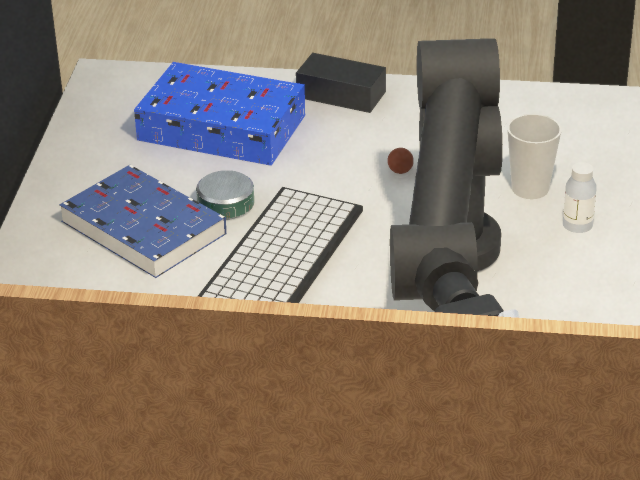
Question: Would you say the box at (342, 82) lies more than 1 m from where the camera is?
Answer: yep

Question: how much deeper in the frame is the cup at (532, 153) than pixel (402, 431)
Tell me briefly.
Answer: 0.69 m.

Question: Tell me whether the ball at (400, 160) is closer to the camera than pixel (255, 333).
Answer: nope

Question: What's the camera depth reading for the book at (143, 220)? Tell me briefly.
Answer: I'd say 2.47 m.

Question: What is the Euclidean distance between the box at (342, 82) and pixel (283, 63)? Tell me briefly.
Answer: Just about 1.66 m.

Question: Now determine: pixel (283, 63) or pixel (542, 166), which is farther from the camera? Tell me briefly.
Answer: That would be pixel (283, 63).

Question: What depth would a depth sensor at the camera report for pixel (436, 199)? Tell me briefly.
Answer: I'd estimate 2.20 m.

